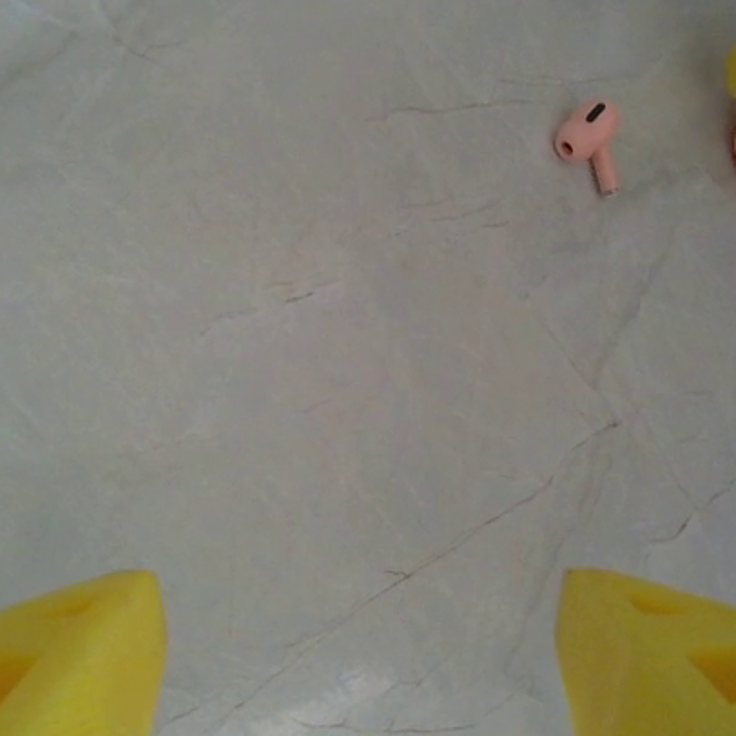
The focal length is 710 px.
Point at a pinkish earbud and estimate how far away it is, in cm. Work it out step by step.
Position in the image: (584, 136)
Endpoints: (555, 146), (608, 147)
Size in the image = √((608 - 555)² + (147 - 146)²) = 53 px
True size ≈ 1.8 cm
Distance from the camera = focal length × true size / size in the image = 710 × 1.8 / 53 = 24.1 cm
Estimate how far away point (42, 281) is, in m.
0.146
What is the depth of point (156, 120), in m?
0.162
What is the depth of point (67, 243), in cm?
14.9
